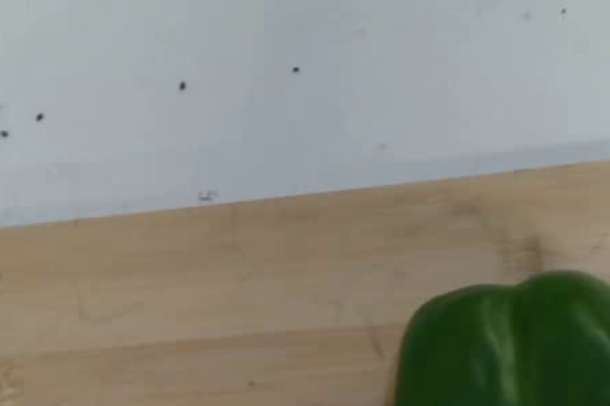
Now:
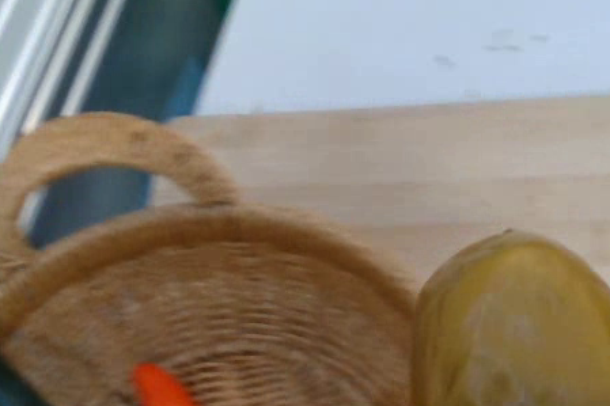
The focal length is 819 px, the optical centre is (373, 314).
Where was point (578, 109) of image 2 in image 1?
[63, 245]
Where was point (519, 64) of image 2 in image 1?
[17, 162]
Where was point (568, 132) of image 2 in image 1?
[47, 284]
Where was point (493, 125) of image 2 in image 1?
out of view
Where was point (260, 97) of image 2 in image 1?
out of view
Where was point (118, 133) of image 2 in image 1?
out of view
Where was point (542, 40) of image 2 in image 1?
[51, 122]
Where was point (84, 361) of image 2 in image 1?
out of view
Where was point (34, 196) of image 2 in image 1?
out of view
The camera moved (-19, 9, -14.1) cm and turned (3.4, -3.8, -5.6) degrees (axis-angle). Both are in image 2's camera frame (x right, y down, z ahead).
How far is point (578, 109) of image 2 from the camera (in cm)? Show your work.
Match in image 1: (63, 245)
Lens distortion: small
Corrected for the turn = (63, 245) rotated by (-3.4, 3.8, 5.6) degrees = (130, 268)
Disparity in x = 130 - 578 = -448 px
Pixels from centre = 130 - 373 = -243 px
Depth = (focal length * move right - pixels from centre * move ahead) / disparity = (819 * (-19) - (-243) * (-14.1)) / (-448) = (-15561 - 3426.3) / (-448) = -18987.3 / (-448) = 42.4 cm
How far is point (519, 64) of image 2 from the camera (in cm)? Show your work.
Match in image 1: (17, 162)
Lens distortion: small
Corrected for the turn = (17, 162) rotated by (-3.4, 3.8, 5.6) degrees = (96, 185)
Disparity in x = 96 - 519 = -423 px
Pixels from centre = 96 - 373 = -277 px
Depth = (focal length * move right - pixels from centre * move ahead) / disparity = (819 * (-19) - (-277) * (-14.1)) / (-423) = (-15561 - 3905.7) / (-423) = -19466.7 / (-423) = 46.0 cm
